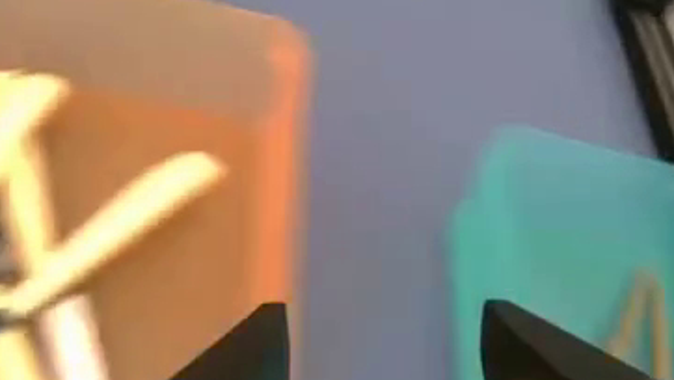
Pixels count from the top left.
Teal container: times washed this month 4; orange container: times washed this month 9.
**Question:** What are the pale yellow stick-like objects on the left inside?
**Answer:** the orange container

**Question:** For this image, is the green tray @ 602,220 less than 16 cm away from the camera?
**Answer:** no

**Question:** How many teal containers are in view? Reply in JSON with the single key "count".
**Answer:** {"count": 1}

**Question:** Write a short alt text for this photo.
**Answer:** A blurry close-up of an orange container and a teal container on a grey-blue surface, with dark gripper tips at the bottom edge.

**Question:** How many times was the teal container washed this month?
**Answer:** 4 times

